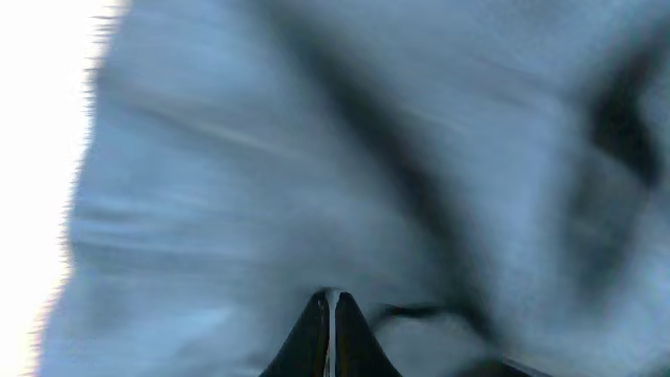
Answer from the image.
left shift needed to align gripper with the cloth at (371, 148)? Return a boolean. False
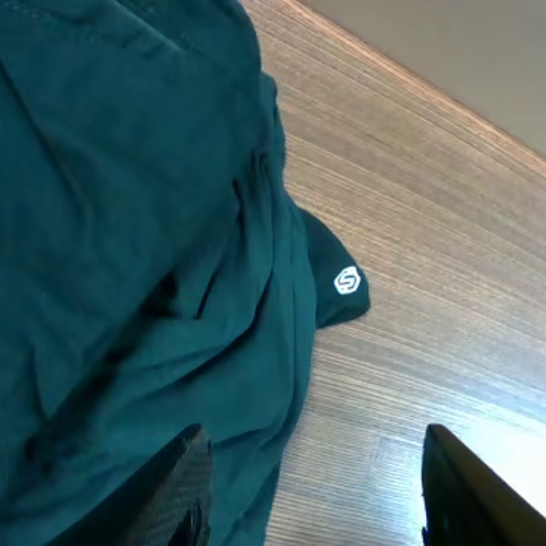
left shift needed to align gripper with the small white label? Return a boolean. False
